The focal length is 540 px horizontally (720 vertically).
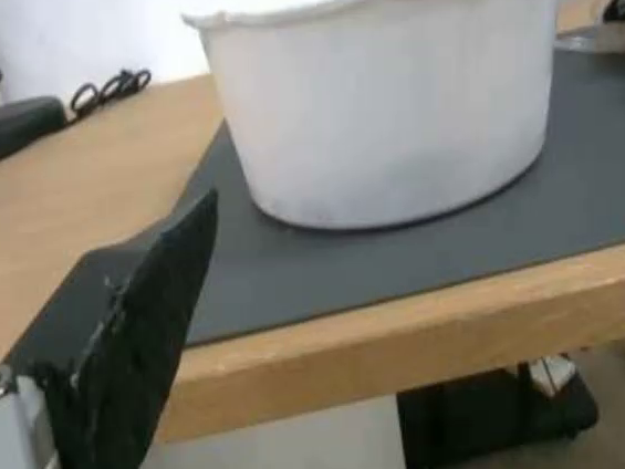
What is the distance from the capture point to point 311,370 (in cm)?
25.8

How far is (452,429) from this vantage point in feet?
3.830

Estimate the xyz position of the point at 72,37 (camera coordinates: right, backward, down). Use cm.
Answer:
(-36.2, -86.8, -22.7)

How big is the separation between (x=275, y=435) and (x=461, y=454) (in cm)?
40.4

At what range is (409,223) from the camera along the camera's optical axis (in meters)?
0.306

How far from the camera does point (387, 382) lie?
10.22 inches

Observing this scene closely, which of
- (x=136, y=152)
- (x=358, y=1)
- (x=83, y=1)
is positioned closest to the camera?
(x=358, y=1)

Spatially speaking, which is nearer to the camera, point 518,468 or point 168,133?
point 168,133

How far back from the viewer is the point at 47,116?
2.347 ft

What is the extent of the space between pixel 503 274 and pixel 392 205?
0.069 meters

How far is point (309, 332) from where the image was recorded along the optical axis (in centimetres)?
26.1

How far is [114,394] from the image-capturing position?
9.3 centimetres

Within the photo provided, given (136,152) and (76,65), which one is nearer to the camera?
(136,152)

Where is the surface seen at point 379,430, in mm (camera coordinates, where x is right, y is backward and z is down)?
(136, -1067, 292)

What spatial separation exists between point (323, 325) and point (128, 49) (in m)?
0.718

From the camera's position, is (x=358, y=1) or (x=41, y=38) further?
(x=41, y=38)

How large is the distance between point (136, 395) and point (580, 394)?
49.34 inches

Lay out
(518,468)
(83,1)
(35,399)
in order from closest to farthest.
(35,399)
(83,1)
(518,468)

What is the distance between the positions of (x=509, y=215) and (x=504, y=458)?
3.347ft

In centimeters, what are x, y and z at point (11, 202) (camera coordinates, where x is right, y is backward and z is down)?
(-26.4, -51.2, -2.1)

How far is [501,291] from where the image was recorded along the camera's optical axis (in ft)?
0.810

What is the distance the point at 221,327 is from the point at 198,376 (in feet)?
0.072

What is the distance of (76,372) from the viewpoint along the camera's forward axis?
8.6 cm
